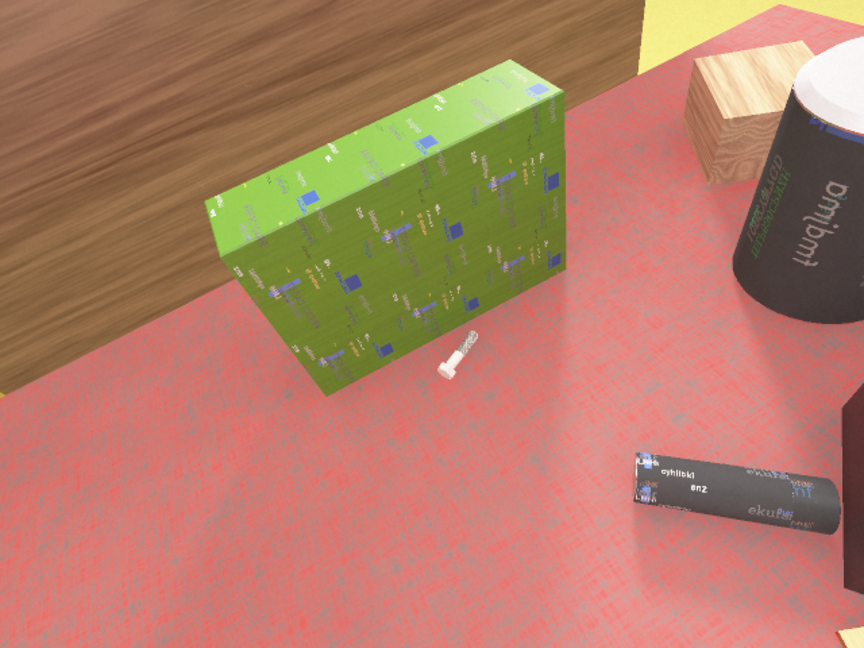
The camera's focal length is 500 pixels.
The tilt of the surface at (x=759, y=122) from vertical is 0°.
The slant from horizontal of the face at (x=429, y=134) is 0°.
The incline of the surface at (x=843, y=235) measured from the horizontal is 90°.
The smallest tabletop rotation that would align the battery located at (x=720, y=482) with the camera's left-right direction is 14°.
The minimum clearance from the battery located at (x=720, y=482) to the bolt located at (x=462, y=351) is 9.9 cm.
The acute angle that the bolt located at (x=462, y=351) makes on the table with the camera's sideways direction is 53°.
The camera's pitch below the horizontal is 50°.
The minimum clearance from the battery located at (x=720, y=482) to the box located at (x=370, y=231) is 11.7 cm.
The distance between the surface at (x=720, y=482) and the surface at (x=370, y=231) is 17.8 cm.
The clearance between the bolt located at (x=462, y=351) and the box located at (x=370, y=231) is 1.1 cm.
